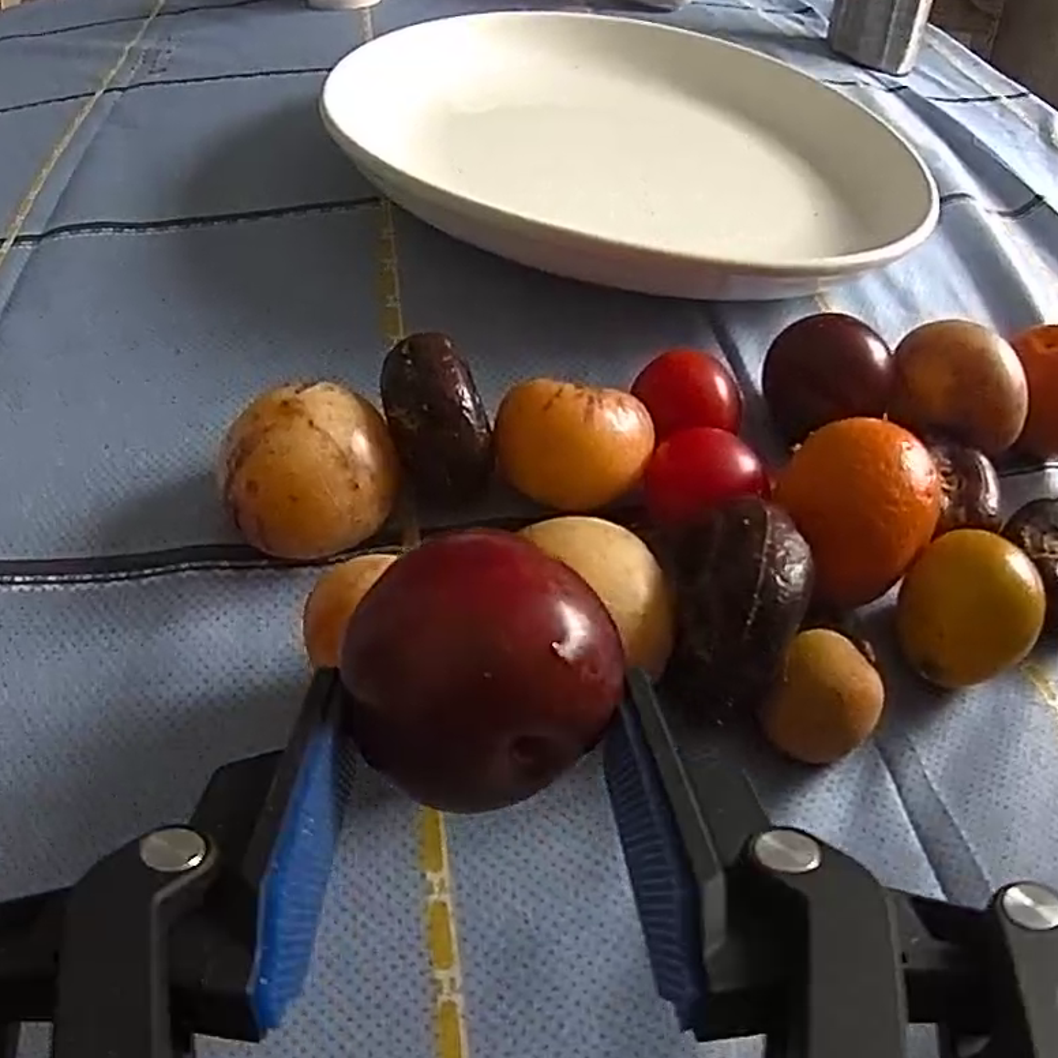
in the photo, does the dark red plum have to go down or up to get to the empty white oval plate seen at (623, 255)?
up
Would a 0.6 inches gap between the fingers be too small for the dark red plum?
yep
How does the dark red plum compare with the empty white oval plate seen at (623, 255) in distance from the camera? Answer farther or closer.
closer
